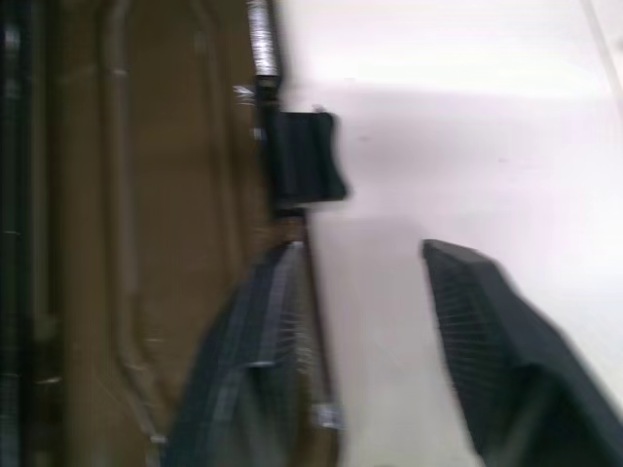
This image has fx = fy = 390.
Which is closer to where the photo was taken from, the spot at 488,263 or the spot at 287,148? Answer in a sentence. Of the spot at 488,263 and the spot at 287,148, the lower depth value goes to the spot at 488,263.
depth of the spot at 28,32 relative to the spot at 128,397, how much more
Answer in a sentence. Compared with the spot at 128,397, the spot at 28,32 is farther from the lens by 2.4 cm.
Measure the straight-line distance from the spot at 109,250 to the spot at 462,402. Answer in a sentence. The spot at 109,250 and the spot at 462,402 sit about 10.0 cm from each other.
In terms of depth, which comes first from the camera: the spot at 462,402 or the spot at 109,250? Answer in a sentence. Between the spot at 462,402 and the spot at 109,250, the lens is nearest to the spot at 462,402.
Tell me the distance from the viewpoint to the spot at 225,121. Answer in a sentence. The spot at 225,121 lies at roughly 12.5 cm from the camera.
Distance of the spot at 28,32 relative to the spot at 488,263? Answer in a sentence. The straight-line distance between the spot at 488,263 and the spot at 28,32 is 15.4 cm.
